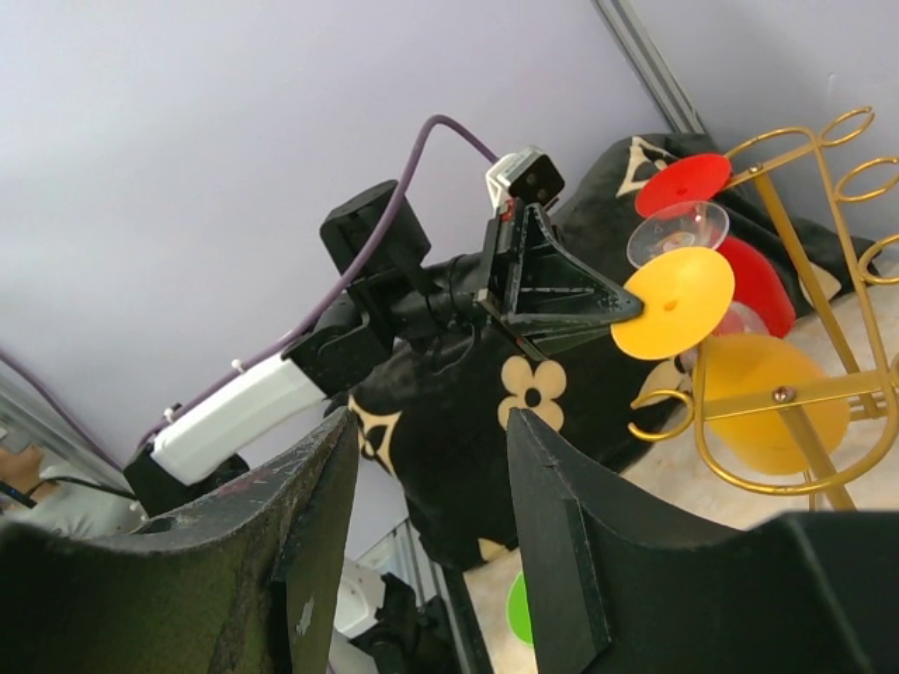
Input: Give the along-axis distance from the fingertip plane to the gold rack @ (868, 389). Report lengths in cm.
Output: 4.9 centimetres
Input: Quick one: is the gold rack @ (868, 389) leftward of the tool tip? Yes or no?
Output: no
